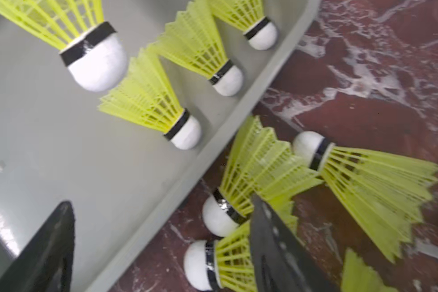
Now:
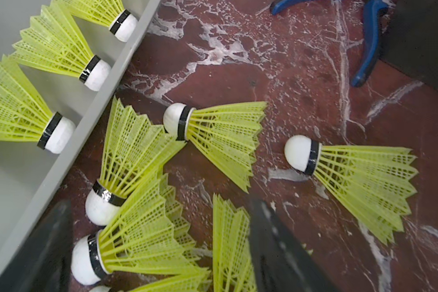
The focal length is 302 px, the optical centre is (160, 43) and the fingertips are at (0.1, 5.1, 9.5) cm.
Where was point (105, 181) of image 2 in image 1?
[228, 194]
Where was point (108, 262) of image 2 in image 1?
[223, 277]
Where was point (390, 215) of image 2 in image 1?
out of view
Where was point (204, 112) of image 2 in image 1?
[347, 152]
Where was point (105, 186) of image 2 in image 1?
[227, 198]
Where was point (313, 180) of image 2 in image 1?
out of view
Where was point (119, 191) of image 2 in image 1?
[241, 208]
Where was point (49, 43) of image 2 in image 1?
[189, 39]
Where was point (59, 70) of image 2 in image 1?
[192, 67]
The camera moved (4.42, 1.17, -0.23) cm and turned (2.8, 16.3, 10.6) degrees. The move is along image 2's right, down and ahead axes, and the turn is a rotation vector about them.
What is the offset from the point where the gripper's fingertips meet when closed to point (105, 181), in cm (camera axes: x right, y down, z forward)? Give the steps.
Match in image 1: (228, 194)
Lens distortion: small
With the camera's turn undone = (228, 194) rotated by (-2.8, -16.3, -10.6) degrees = (170, 200)
Parallax in x = 170 − 105 = 65 px
Pixels from centre = 170 − 160 = 10 px
Depth = (focal length × move right − pixels from centre × move ahead) / parallax = (302 × 4.42 − 10 × (-0.23)) / 65 = (1334.84 − (-2.3)) / 65 = 1337.14 / 65 = 20.6 cm
Right of the camera ≈ -3.7 cm
Down from the camera ≈ 8.7 cm
Offset = (right, down, depth) − fingertips = (-3.7, 8.7, 20.6) − (0.1, 5.1, 9.5) = (-3.8, 3.6, 11.1) cm
Between the fingers? no
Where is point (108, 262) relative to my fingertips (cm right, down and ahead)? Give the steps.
Match in image 1: (223, 277)
Lens distortion: small
With the camera's turn undone = (223, 277) rotated by (-2.8, -16.3, -10.6) degrees = (181, 284)
Parallax in x = 181 − 108 = 73 px
Pixels from centre = 181 − 160 = 21 px
Depth = (focal length × move right − pixels from centre × move ahead) / parallax = (302 × 4.42 − 21 × (-0.23)) / 73 = (1334.84 − (-4.83)) / 73 = 1339.67 / 73 = 18.4 cm
Right of the camera ≈ -3.1 cm
Down from the camera ≈ 12.4 cm
Offset = (right, down, depth) − fingertips = (-3.1, 12.4, 18.4) − (0.1, 5.1, 9.5) = (-3.2, 7.3, 8.9) cm
Between the fingers? no
